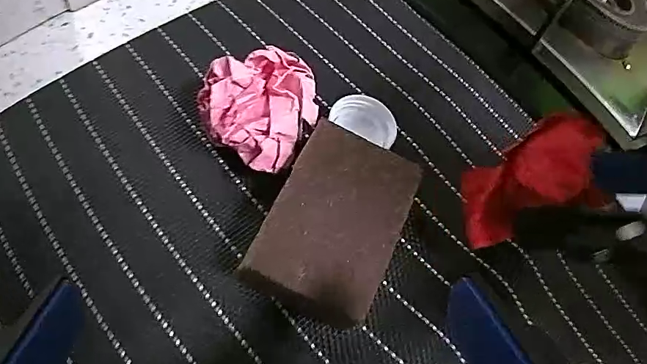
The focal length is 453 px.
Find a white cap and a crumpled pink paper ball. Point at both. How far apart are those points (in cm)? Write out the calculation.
White cap: at (365, 119), depth: about 20.4 cm
Crumpled pink paper ball: at (259, 108), depth: about 18.7 cm
Difference in the image plane: about 4.9 cm
Depth difference = 20.4 - 18.7 = 1.7 cm
Straight-line distance = sqrt(difference in the image plane^2 + depth difference^2) = sqrt(4.9^2 + 1.7^2) = 5.2 cm
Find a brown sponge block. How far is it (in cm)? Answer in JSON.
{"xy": [336, 219], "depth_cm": 16.4}
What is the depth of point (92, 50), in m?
0.228
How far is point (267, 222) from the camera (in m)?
0.161
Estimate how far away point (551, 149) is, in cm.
14.0
